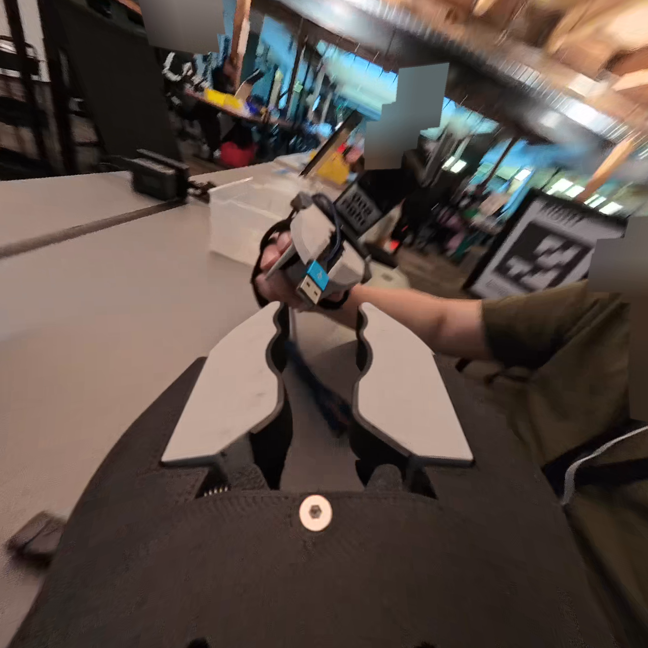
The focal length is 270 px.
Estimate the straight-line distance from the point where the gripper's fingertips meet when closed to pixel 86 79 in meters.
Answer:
0.956

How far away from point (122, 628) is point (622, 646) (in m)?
0.393

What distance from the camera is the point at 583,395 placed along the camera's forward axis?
0.319 meters

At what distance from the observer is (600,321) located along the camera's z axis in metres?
0.320

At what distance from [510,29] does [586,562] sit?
6.740 metres

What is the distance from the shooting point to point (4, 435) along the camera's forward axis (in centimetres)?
18.5

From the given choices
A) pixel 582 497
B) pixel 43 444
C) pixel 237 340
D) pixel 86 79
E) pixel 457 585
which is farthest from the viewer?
pixel 86 79

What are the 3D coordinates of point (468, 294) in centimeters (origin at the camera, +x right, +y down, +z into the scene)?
(44.5, -9.2, 83.4)

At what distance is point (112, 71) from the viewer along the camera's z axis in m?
0.730

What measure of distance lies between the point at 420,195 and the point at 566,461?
2.016m

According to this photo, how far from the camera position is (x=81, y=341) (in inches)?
10.25

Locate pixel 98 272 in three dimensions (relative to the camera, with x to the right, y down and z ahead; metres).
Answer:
(-0.286, -0.065, 0.345)

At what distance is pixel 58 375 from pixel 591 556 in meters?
0.502

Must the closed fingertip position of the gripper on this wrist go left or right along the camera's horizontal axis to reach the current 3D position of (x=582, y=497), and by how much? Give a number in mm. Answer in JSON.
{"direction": "right", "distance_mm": 261}

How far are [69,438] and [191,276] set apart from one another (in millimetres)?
263

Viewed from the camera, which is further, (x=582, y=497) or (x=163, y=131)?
(x=163, y=131)

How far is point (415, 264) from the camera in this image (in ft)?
11.816

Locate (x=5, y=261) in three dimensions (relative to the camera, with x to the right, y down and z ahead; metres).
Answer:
(-0.357, -0.070, 0.305)

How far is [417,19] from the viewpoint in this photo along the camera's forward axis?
13.860ft

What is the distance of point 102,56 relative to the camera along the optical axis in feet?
2.281

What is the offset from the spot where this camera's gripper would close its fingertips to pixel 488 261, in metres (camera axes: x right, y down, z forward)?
(0.475, -0.171, 0.638)

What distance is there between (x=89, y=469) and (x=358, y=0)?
260.56 inches

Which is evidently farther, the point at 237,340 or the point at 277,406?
the point at 237,340

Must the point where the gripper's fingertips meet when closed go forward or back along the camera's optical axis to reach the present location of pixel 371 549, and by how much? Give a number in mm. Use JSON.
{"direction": "back", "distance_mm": 98}

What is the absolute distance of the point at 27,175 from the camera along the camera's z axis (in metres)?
1.675

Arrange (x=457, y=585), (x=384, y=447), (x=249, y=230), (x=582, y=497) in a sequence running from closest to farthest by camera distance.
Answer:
(x=457, y=585)
(x=384, y=447)
(x=582, y=497)
(x=249, y=230)
